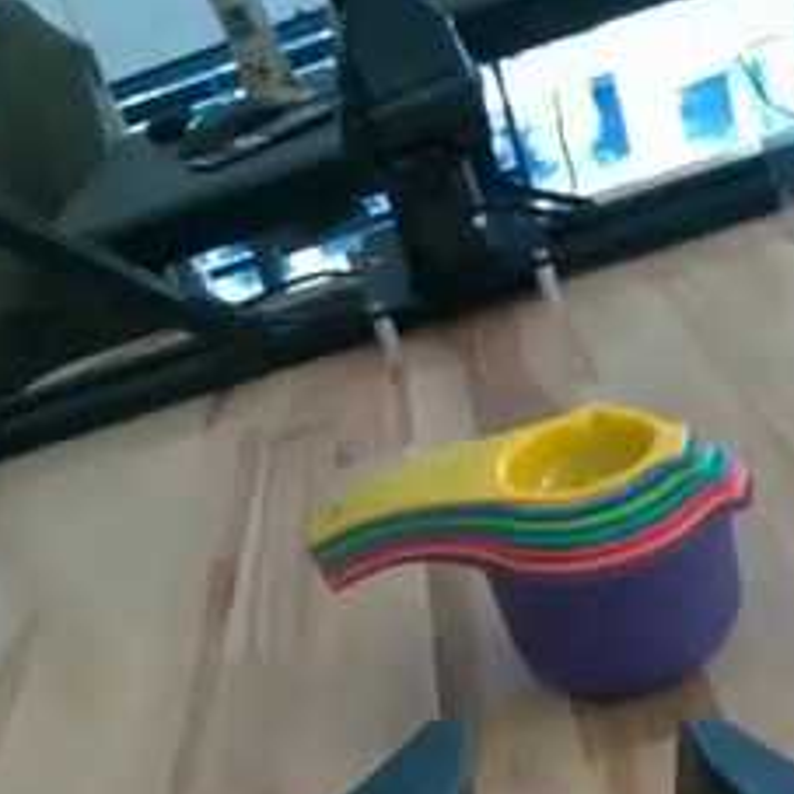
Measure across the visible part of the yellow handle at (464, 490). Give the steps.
Physical size ≈ 12.9 cm
Edge pixels: (309, 536), (681, 426)
Size in pixels = √((681 - 309)² + (536 - 426)²) = 388 px
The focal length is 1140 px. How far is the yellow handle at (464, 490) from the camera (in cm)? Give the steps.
Depth = focal length × physical size / size in pixels = 1140 × 12.9 / 388 = 37.9 cm
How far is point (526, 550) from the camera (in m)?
0.338
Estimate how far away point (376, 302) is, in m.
0.721
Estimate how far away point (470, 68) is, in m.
0.662
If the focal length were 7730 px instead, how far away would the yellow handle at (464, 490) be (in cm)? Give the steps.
Depth = focal length × physical size / size in pixels = 7730 × 12.9 / 388 = 257.0 cm
